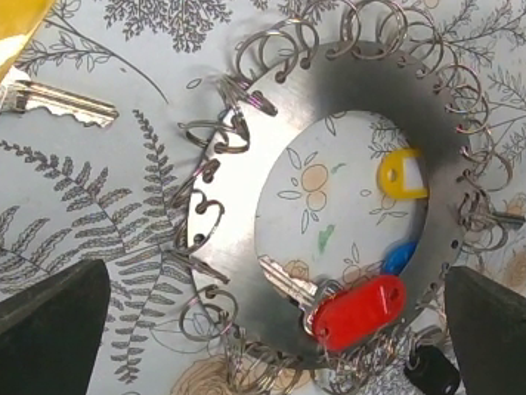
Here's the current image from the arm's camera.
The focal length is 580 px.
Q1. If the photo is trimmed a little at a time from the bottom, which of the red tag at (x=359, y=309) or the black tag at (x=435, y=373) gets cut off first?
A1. the black tag

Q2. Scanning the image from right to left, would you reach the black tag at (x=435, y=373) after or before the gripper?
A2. before

